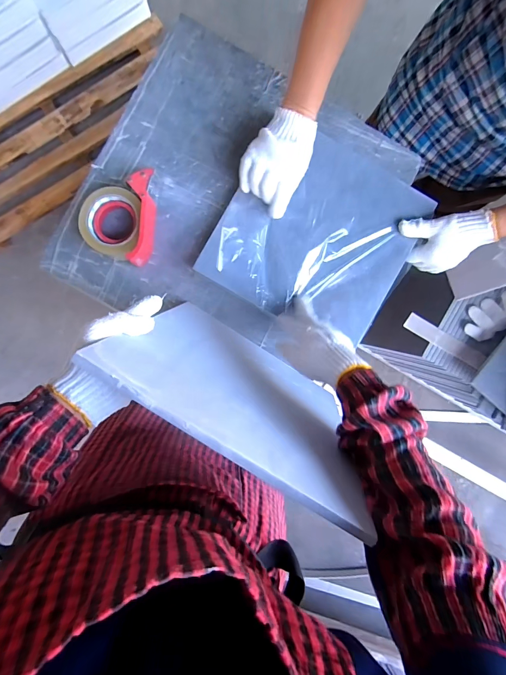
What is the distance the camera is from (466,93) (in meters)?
0.535

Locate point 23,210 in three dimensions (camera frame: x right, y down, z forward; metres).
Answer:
(-0.744, -0.411, 1.040)

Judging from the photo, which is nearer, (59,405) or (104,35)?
(59,405)

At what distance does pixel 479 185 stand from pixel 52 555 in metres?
0.892

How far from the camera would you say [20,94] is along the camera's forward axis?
3.307 feet

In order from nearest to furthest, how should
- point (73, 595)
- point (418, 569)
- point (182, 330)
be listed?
point (73, 595) < point (418, 569) < point (182, 330)

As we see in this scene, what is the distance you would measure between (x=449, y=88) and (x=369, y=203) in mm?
241

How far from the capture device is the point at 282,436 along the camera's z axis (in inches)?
13.33

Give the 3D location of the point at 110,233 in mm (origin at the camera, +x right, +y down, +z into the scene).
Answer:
(-244, -178, 551)

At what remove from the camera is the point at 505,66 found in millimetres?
468

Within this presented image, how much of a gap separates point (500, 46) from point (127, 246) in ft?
2.028

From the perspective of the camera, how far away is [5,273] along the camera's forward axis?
3.588 feet

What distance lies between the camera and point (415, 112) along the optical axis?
61.7 cm

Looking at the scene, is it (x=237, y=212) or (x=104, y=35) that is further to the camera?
(x=104, y=35)

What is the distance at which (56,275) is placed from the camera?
55.4cm

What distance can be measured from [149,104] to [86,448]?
0.567 metres

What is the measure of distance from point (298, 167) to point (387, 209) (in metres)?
0.169

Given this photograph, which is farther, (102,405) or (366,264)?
(366,264)

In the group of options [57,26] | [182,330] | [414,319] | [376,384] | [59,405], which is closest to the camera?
[59,405]

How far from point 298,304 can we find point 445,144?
465mm

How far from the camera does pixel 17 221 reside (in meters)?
1.037

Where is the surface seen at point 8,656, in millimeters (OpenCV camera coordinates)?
(-108, 141, 143)

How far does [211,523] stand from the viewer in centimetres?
30.0
